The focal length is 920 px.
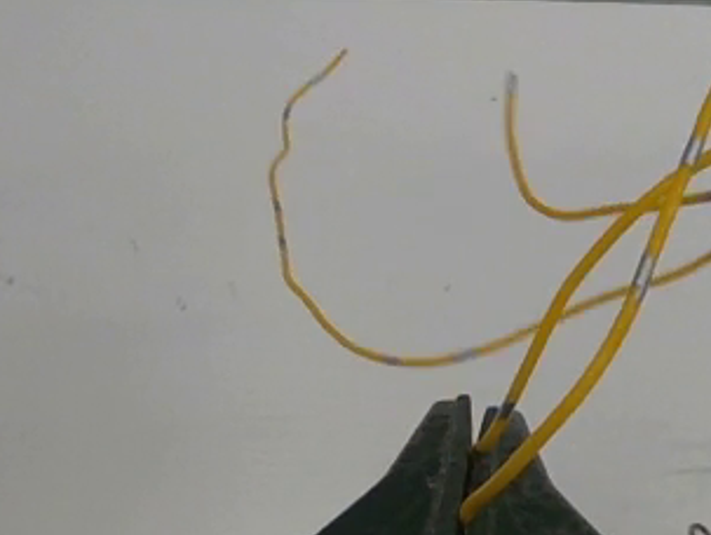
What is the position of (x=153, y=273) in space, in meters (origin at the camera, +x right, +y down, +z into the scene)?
(-0.072, 0.003, 0.354)

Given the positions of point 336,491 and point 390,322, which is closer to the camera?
point 336,491

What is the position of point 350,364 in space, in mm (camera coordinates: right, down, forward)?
(-1, 35, 332)

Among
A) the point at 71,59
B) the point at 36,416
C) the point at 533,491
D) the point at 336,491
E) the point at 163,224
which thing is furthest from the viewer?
the point at 71,59

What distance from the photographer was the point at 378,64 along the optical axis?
38.4 cm

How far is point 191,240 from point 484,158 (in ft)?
0.38

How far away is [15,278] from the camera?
0.36 meters

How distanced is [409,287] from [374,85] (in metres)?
0.09

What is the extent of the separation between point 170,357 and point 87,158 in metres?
0.09

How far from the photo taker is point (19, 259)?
36.1cm

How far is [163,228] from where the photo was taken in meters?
0.36

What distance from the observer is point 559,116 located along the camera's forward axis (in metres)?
0.37

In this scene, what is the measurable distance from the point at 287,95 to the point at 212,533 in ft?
0.57

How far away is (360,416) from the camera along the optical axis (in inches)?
12.74

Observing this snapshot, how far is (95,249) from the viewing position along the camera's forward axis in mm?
360

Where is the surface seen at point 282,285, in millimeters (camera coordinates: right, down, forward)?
(-26, 7, 347)

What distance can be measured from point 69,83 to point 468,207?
16.7 centimetres

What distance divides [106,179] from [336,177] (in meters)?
0.09

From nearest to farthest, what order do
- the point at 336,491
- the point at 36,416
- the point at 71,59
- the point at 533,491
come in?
the point at 533,491
the point at 336,491
the point at 36,416
the point at 71,59

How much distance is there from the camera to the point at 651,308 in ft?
1.08

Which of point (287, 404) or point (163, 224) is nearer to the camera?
point (287, 404)

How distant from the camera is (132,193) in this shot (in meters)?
0.37

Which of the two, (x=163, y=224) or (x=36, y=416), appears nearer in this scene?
(x=36, y=416)
